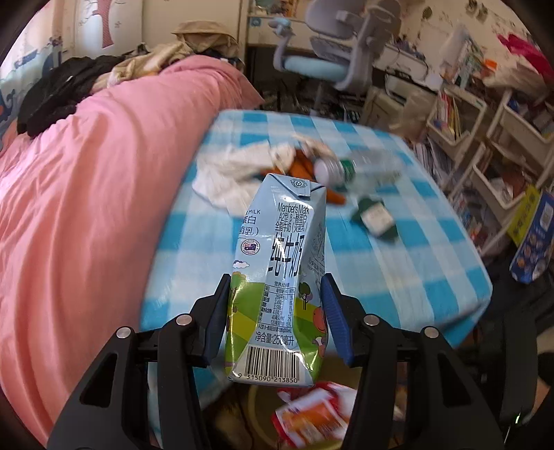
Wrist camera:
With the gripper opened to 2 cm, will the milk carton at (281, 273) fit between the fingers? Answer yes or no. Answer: no
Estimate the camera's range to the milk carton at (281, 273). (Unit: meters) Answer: The camera is 0.106 m from the milk carton at (281, 273).
